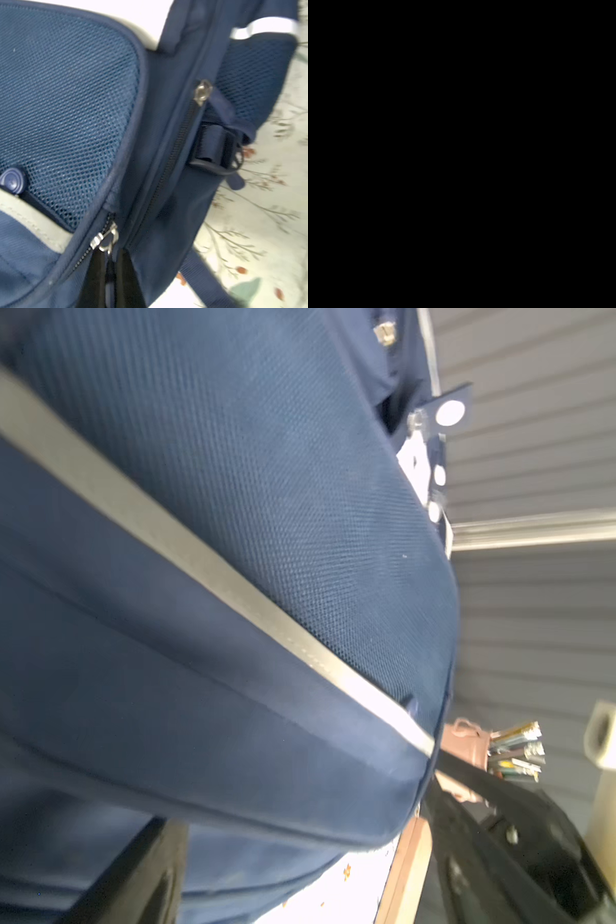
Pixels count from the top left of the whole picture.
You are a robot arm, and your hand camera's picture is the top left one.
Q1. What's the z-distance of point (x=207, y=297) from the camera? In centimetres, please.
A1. Approximately 19.5 centimetres

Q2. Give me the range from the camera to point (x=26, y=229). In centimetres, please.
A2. Approximately 8.2 centimetres

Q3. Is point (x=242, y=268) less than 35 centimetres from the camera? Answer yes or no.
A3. Yes

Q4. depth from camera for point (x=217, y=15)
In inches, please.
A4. Approximately 5.3 inches

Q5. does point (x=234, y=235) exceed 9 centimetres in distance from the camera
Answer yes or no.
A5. Yes

